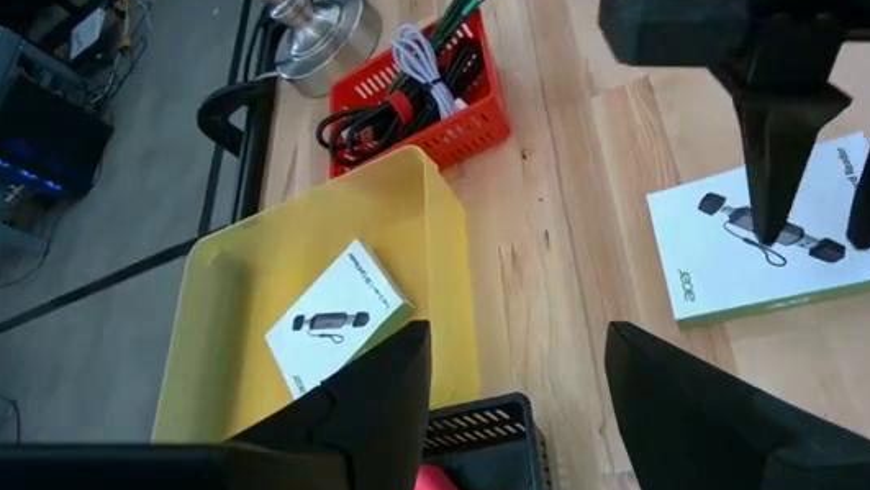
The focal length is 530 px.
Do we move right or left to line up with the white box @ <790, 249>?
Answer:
right
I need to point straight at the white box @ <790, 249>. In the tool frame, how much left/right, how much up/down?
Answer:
15.5 centimetres to the right, 3.7 centimetres down
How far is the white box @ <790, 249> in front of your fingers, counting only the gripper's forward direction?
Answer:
16.4 centimetres
